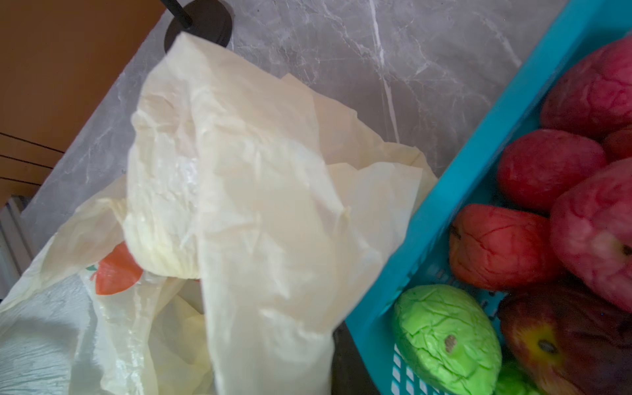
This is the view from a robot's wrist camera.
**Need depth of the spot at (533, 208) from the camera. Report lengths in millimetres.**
Approx. 160 millimetres.

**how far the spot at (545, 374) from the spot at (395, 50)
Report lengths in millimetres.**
Approx. 285 millimetres.

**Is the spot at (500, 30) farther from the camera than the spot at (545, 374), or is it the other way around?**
The spot at (500, 30).

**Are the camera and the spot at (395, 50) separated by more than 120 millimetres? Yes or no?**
Yes.

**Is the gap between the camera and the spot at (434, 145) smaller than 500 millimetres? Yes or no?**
Yes.

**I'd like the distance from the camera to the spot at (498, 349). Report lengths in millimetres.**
Approx. 137 millimetres.

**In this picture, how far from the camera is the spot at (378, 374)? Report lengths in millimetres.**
Approx. 143 millimetres.

